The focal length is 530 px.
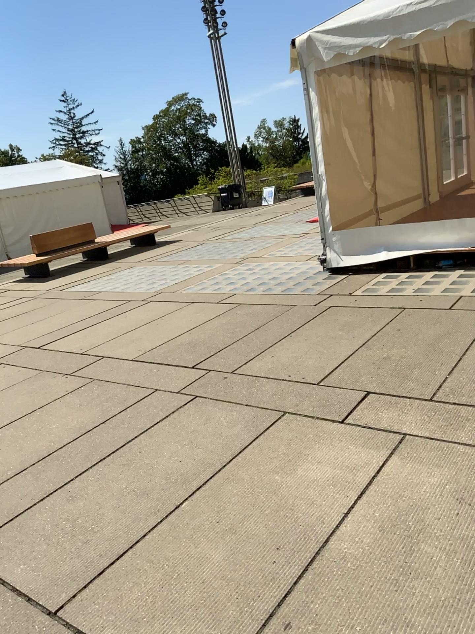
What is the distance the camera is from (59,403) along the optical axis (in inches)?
156

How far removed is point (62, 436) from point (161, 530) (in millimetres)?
1364

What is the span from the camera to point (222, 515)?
239 cm

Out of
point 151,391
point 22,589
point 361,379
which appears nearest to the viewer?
point 22,589

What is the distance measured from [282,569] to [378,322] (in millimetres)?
2922

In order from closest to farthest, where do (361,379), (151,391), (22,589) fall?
(22,589), (361,379), (151,391)

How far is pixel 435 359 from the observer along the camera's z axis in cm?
368

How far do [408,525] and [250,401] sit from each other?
1527mm

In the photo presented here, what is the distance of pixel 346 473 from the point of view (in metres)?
2.56

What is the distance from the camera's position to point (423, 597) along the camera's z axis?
1.79m

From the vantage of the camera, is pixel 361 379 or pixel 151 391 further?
pixel 151 391

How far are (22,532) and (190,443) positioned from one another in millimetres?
988

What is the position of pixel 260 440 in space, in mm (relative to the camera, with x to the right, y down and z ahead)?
(133, 743, 2990)

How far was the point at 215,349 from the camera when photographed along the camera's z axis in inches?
182

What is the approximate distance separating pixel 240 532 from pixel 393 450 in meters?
0.92

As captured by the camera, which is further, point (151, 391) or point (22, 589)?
point (151, 391)

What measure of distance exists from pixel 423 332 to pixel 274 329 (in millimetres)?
1306

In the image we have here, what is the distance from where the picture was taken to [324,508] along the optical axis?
2.33 metres

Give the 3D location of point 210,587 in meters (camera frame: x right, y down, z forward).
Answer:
(-0.10, 1.04, 1.98)

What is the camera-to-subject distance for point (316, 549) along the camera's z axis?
2086 mm

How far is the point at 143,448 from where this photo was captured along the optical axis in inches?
123

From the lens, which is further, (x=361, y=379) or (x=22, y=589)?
(x=361, y=379)

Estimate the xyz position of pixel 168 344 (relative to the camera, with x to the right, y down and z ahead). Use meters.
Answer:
(-0.64, 0.32, 4.98)
